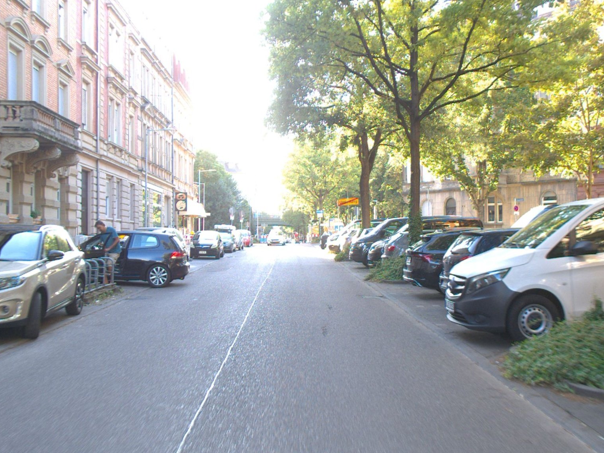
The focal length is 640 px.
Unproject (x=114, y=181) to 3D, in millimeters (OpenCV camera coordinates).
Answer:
(-9613, -2208, 32934)

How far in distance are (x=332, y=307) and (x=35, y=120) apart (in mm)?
12419

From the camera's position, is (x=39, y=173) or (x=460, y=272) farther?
(x=39, y=173)

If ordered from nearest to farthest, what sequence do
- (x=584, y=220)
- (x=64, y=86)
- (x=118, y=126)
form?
1. (x=584, y=220)
2. (x=64, y=86)
3. (x=118, y=126)

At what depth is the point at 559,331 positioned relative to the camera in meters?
7.05

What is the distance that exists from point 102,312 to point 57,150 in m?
11.3

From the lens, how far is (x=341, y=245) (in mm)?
36613

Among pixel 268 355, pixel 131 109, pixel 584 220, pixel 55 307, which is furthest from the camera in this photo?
pixel 131 109

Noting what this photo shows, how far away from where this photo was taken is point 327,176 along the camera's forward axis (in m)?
69.7

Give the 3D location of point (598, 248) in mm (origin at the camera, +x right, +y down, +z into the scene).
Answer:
(3715, 258, 7939)

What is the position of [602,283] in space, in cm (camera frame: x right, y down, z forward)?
(382, 70, 807)

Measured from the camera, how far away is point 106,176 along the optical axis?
3131 centimetres

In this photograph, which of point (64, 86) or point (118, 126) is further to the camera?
point (118, 126)

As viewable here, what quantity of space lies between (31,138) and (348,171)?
51.4 meters

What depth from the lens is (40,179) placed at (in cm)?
2352

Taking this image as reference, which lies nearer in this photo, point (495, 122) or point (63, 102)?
point (63, 102)

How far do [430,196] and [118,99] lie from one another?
30.6 meters

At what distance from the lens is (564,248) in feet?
25.5

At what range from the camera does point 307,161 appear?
231 feet

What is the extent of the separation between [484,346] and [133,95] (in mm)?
32825

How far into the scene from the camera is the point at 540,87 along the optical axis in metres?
20.6

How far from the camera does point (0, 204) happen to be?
1994cm

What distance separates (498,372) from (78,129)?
20815mm
